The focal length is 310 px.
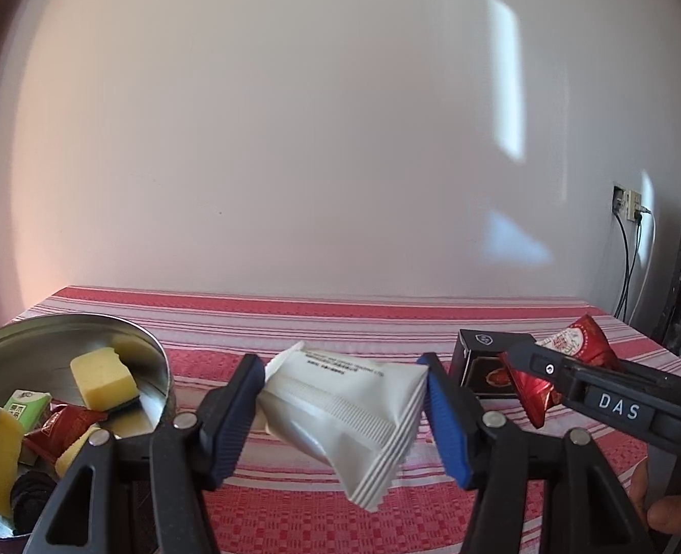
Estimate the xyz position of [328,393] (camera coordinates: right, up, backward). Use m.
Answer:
(-0.004, -0.037, -0.094)

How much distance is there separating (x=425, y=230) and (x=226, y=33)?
49.2cm

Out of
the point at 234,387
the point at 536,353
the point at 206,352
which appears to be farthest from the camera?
the point at 206,352

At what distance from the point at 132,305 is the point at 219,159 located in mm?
277

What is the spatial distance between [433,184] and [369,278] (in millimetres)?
198

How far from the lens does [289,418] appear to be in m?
0.089

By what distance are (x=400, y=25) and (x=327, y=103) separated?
209 millimetres

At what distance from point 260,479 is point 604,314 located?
2.376ft

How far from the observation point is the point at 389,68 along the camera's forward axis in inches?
17.02

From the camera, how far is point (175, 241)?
0.480 metres

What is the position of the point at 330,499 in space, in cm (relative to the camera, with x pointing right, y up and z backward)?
(-0.6, -14.4, -16.6)

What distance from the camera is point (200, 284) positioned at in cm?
50.7

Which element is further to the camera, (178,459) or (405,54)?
(405,54)

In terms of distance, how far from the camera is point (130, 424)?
0.642 feet

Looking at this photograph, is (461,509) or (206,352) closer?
(461,509)

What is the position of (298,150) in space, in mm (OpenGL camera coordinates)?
(-66, 199, -461)

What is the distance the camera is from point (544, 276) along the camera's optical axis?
0.586 meters

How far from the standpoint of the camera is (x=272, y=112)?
1.435 feet

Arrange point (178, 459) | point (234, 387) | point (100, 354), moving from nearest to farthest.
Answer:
point (178, 459) → point (234, 387) → point (100, 354)

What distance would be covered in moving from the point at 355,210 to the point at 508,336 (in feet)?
1.024

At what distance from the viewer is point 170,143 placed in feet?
1.409

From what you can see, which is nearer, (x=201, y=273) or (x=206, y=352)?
(x=206, y=352)

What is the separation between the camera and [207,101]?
417 mm
